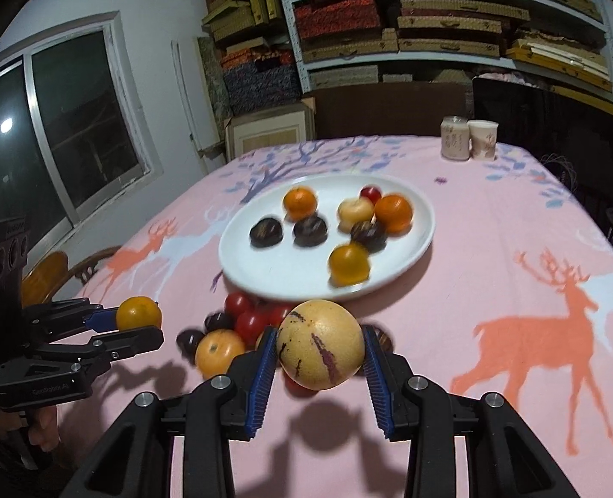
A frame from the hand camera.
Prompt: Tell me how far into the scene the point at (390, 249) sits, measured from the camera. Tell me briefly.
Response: The camera sees the point at (390, 249) at a depth of 27.6 centimetres.

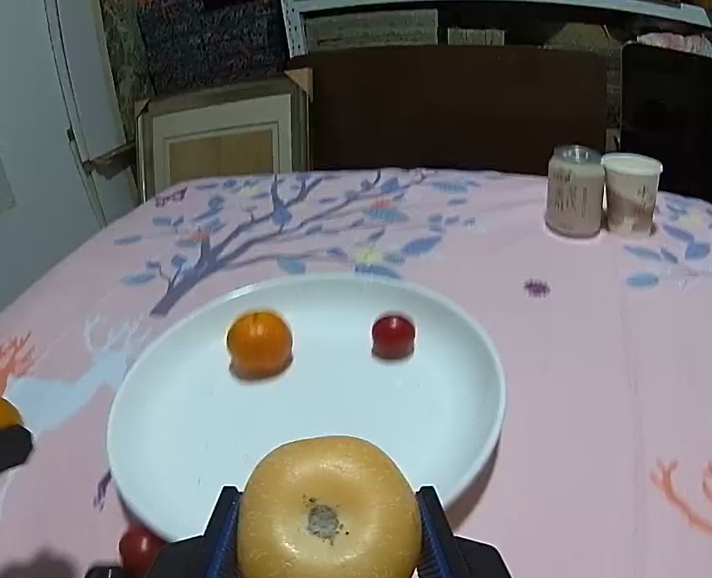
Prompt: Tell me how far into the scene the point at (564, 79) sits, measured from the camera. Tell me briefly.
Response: The camera sees the point at (564, 79) at a depth of 119.9 centimetres.

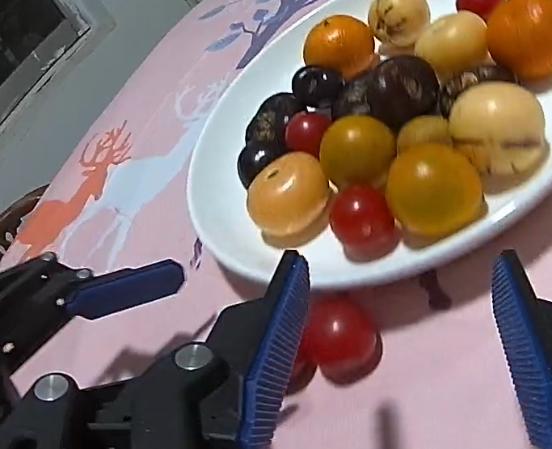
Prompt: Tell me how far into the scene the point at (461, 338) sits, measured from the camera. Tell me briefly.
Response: The camera sees the point at (461, 338) at a depth of 17.7 centimetres.

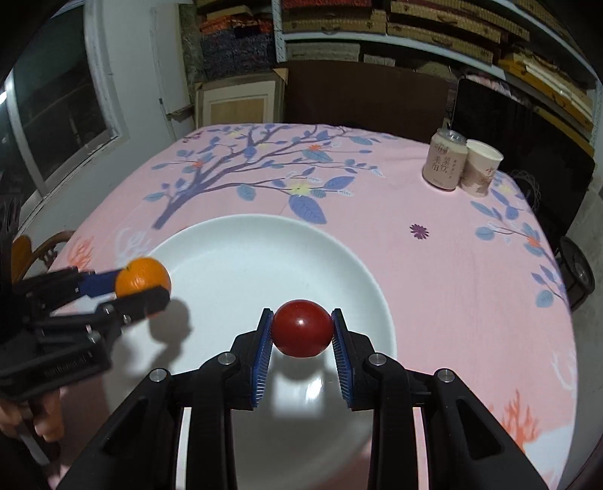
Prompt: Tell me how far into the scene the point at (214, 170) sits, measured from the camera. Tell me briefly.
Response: The camera sees the point at (214, 170) at a depth of 37.2 centimetres.

